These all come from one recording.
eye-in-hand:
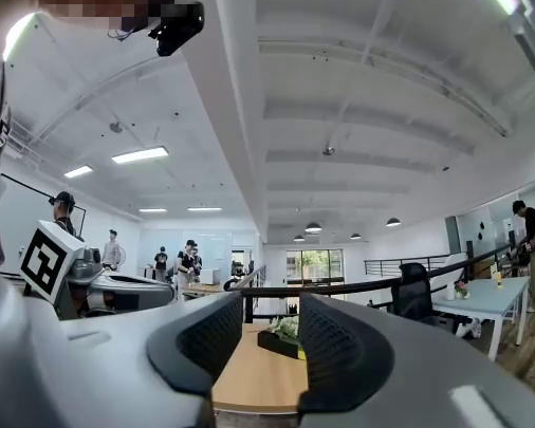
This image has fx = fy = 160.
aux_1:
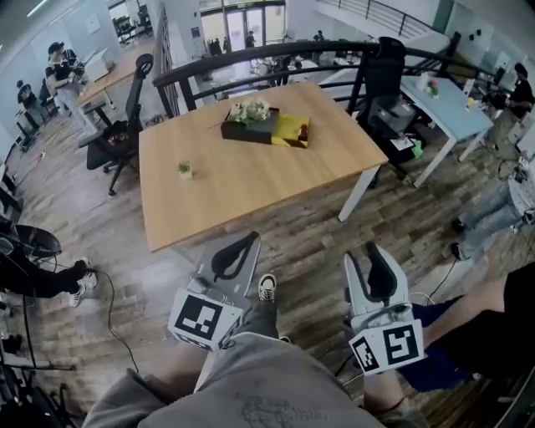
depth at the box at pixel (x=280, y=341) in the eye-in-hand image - 0.70 m
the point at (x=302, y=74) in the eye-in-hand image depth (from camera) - 1.92 m
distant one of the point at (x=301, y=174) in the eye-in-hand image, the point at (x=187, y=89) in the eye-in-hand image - The point at (x=301, y=174) in the eye-in-hand image
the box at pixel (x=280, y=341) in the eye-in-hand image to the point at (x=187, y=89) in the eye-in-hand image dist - 3.36 m
